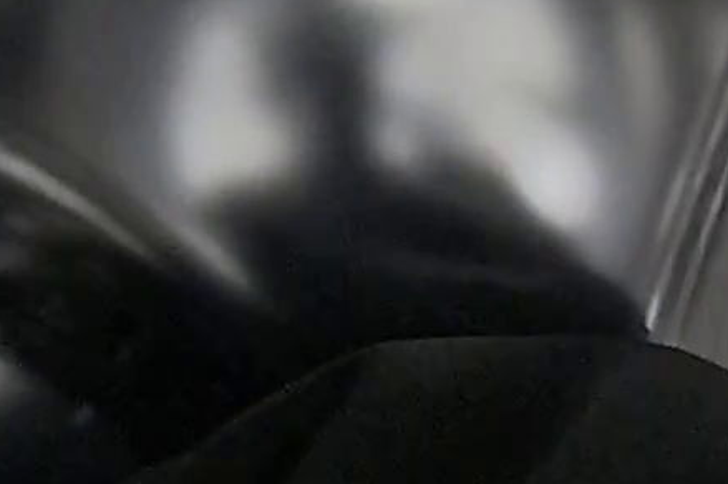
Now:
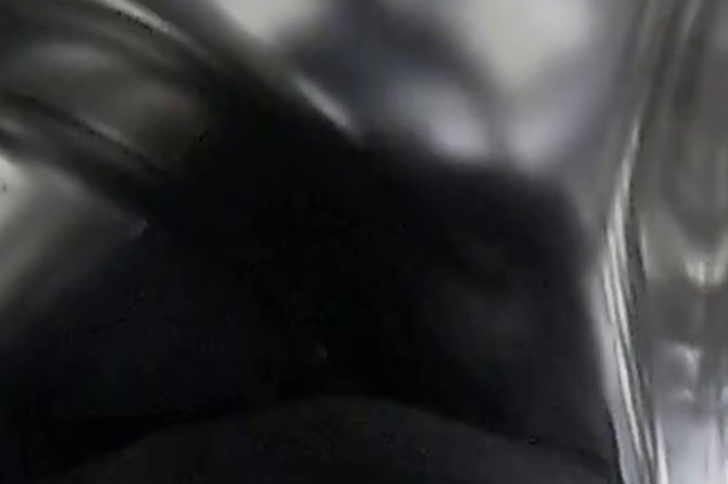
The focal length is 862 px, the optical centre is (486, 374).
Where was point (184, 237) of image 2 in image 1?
[140, 430]
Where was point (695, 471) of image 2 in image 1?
out of view
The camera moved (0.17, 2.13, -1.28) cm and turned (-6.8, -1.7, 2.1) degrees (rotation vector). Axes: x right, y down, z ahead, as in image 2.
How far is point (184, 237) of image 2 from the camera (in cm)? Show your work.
Same point in image 1: (140, 430)
Lens distortion: too large to triangulate
Estimated depth: about 16.3 cm
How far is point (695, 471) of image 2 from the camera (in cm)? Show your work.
Same point in image 1: out of view, so can't triangulate
Estimated depth: about 21.4 cm
